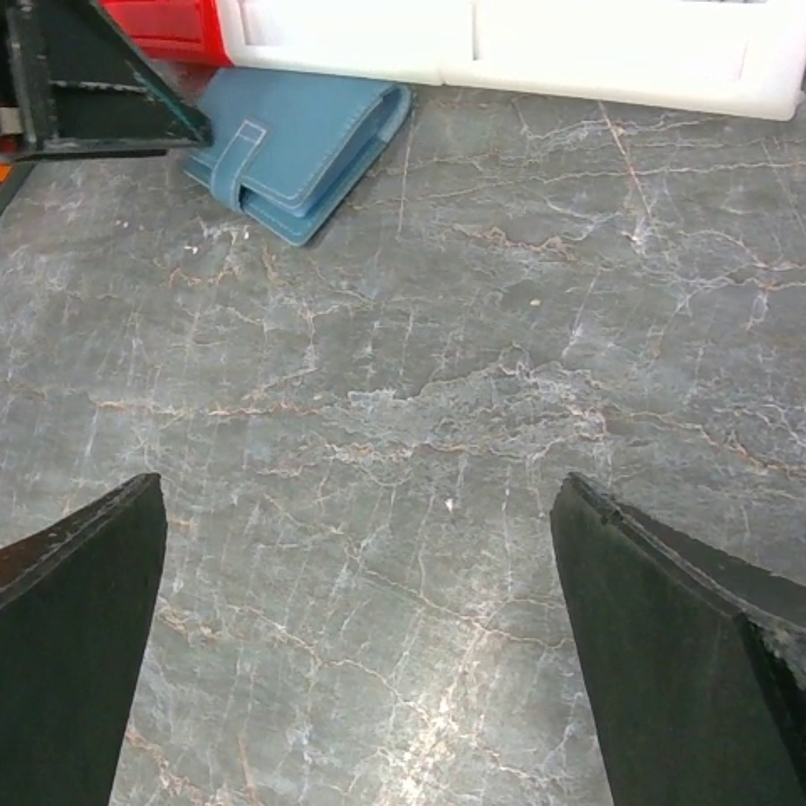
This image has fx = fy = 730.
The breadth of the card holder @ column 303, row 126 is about 3 in.
